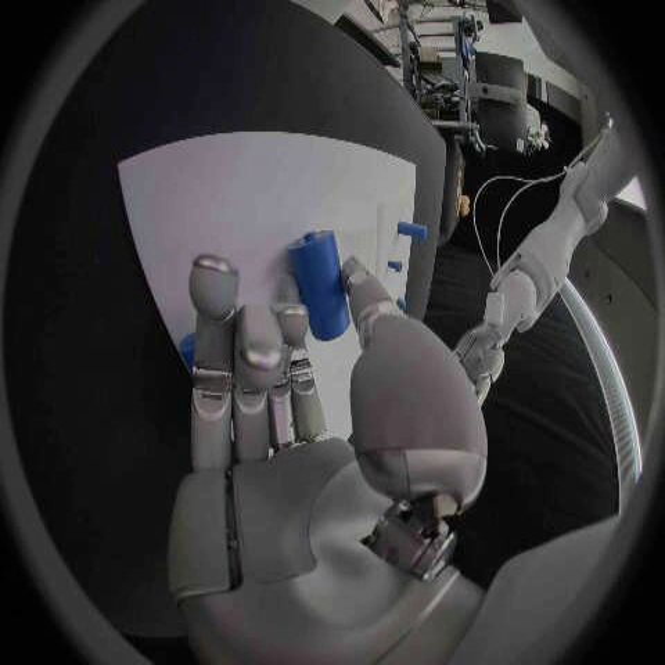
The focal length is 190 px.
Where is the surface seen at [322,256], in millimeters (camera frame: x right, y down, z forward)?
(-4, -41, 123)

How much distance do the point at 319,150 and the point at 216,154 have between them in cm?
8.1

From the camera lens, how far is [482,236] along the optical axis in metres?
2.148

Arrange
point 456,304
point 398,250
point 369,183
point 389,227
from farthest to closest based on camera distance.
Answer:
point 456,304 > point 398,250 > point 389,227 > point 369,183

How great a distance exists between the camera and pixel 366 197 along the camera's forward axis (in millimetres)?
180

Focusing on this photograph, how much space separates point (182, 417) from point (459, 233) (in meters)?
3.360

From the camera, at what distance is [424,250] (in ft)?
1.511

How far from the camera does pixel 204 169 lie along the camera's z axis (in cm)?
7.0

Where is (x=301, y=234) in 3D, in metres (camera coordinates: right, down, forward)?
(-0.021, -0.059, 0.133)

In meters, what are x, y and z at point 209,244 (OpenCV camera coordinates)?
(-0.066, -0.039, 0.086)

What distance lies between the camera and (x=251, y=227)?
0.102 metres

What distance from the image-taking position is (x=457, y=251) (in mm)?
2269

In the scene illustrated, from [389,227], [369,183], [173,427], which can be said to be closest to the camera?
[173,427]

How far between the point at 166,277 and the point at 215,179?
4.9 cm

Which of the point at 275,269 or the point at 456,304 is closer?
the point at 275,269

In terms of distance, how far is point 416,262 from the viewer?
41.7cm

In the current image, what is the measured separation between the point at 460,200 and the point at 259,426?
7.192 feet

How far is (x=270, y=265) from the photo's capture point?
0.396 ft

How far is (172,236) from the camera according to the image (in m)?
0.069

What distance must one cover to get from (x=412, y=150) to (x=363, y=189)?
19.3 cm

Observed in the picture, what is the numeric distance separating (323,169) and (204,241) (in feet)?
0.334

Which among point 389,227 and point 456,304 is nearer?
point 389,227

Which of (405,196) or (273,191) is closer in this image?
(273,191)
